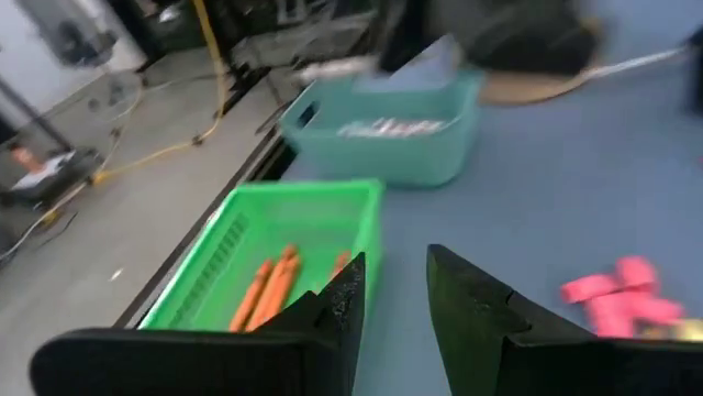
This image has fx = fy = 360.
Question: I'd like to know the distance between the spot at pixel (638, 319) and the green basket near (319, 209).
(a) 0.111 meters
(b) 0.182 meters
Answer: b

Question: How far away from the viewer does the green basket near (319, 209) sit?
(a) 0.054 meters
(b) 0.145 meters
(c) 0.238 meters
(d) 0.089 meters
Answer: c

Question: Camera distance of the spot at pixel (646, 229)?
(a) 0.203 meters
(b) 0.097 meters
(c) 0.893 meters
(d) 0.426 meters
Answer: a

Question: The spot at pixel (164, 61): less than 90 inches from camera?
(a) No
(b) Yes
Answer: a

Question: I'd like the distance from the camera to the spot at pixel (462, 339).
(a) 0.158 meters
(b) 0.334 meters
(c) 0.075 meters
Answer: c

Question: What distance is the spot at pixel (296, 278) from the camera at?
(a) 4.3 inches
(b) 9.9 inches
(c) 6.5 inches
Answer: b

